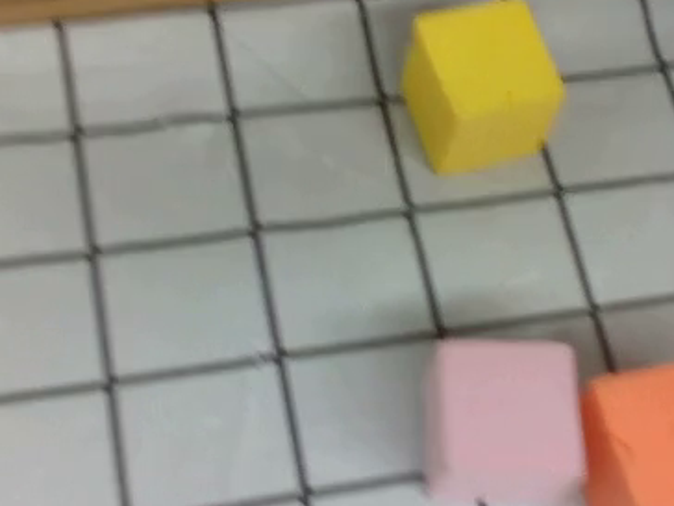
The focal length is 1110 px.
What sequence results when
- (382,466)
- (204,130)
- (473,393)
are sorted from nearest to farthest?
(473,393) → (382,466) → (204,130)

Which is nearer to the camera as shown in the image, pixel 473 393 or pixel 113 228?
pixel 473 393

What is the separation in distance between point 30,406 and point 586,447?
158 millimetres

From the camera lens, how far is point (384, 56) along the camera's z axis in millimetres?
382

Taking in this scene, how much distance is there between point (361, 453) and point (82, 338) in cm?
8.9

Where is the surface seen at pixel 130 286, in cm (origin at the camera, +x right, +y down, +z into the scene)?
(-6.2, 1.0, 33.9)

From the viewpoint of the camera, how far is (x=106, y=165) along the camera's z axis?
355 millimetres

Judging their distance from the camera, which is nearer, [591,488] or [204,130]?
[591,488]

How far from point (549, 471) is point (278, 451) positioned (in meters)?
0.079

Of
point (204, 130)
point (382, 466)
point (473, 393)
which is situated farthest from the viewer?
point (204, 130)

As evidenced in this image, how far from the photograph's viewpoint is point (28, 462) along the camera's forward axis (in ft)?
1.032

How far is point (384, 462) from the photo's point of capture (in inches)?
12.74

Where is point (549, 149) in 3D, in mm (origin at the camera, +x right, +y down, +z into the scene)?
(71, -35, 374)

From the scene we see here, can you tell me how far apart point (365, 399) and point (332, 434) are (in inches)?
0.58

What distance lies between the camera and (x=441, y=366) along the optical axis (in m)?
0.299

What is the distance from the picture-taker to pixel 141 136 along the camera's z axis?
0.361 metres

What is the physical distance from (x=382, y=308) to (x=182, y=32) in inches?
4.61

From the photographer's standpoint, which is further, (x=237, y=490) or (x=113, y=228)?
(x=113, y=228)

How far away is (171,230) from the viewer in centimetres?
34.8

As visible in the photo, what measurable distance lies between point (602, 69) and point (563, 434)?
0.498 feet

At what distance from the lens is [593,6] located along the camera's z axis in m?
0.401

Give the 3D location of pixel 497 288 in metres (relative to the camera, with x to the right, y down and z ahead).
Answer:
(0.051, 0.011, 0.351)

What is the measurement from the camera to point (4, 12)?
1.185ft
